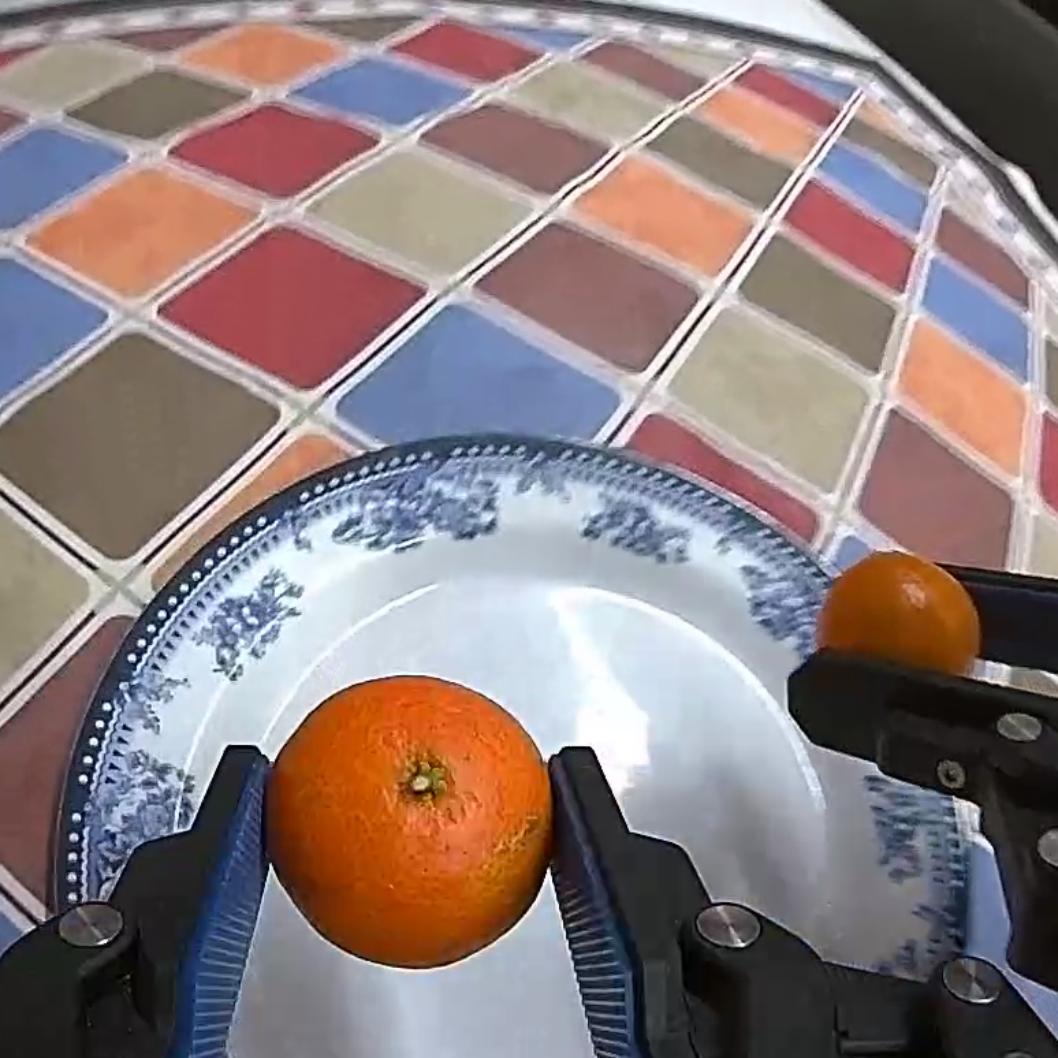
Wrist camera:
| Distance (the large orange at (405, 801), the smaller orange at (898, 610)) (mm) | 96 |
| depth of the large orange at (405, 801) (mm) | 94 |
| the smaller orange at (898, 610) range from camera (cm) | 13.1 |
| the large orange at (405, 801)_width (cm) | 3.6 |
